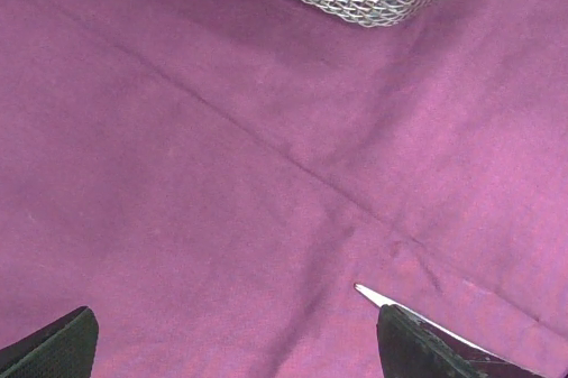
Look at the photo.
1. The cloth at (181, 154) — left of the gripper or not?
Yes.
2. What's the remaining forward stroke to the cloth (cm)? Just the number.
10.0
